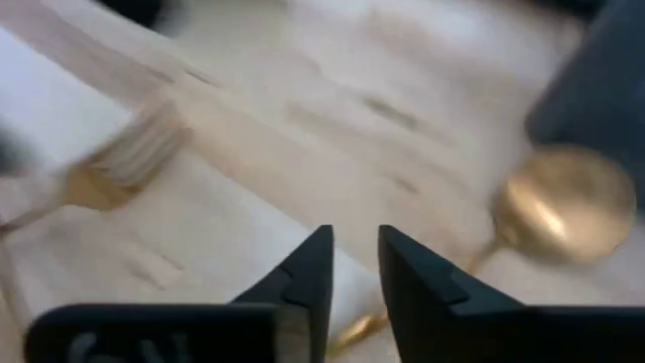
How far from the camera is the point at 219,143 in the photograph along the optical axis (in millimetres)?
165

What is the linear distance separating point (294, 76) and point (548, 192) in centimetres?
14.1

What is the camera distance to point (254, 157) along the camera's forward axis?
0.530 ft

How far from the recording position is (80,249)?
0.138 metres

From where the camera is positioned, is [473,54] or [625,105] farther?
[473,54]

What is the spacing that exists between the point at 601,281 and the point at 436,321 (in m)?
0.123

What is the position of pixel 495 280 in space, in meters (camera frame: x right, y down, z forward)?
(0.071, 0.042, 0.137)

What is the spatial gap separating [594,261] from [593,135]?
5.5 centimetres

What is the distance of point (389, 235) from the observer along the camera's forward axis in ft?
0.313

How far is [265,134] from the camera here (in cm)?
16.8

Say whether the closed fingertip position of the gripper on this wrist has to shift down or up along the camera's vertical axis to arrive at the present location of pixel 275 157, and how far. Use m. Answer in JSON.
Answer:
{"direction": "up", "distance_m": 0.031}

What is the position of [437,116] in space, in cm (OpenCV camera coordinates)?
(6.0, -3.6, 17.7)

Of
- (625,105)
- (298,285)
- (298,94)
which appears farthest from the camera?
(298,94)

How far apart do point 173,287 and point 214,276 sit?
0.016 meters

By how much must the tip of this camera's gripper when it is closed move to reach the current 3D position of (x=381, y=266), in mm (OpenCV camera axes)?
(6, 7, -9)

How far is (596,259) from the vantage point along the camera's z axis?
5.58 inches

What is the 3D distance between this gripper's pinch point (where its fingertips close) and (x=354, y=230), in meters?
0.037

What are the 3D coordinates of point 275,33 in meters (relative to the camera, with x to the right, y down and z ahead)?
(-0.032, -0.093, 0.204)

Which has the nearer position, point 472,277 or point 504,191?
point 472,277

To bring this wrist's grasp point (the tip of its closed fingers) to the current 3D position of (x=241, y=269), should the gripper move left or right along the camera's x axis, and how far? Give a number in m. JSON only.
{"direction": "left", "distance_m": 0.046}

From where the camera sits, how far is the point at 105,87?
0.179m

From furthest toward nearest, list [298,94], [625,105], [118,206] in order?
[298,94], [118,206], [625,105]

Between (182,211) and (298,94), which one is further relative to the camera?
(298,94)

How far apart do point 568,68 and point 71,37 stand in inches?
10.79

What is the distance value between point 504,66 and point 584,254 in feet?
0.382

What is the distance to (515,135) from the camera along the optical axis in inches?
6.80

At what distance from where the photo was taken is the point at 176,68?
0.615ft
